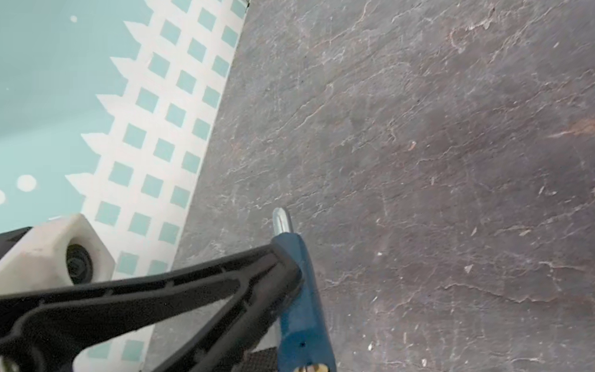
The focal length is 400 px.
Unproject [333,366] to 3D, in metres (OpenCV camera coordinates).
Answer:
(0.010, 0.044, 0.100)

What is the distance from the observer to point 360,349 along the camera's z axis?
12.03 inches

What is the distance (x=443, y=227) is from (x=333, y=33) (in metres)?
0.284

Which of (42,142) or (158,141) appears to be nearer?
(42,142)

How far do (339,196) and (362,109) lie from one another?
0.086m

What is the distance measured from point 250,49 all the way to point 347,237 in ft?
1.291

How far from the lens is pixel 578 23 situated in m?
0.261

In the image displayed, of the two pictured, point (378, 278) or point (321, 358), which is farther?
point (378, 278)

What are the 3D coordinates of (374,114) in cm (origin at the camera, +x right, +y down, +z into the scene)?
(7.6, -6.4, 38.1)

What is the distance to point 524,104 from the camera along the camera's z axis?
0.890 ft

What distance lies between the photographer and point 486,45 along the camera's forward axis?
310mm

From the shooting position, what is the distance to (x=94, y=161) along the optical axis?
614mm

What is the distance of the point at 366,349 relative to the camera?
302 mm

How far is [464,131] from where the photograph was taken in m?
0.300

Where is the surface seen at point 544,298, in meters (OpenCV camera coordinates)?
(0.147, 0.063, 0.222)

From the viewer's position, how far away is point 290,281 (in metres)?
0.102

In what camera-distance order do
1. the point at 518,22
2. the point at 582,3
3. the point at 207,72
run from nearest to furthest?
the point at 582,3
the point at 518,22
the point at 207,72

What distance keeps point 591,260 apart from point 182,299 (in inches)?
8.80

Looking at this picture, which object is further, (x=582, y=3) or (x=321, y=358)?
(x=582, y=3)

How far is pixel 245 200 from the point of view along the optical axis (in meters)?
0.502

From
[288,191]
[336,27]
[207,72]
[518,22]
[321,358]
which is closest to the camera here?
[321,358]

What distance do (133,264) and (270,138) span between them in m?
0.314

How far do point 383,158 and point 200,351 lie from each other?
0.946 feet
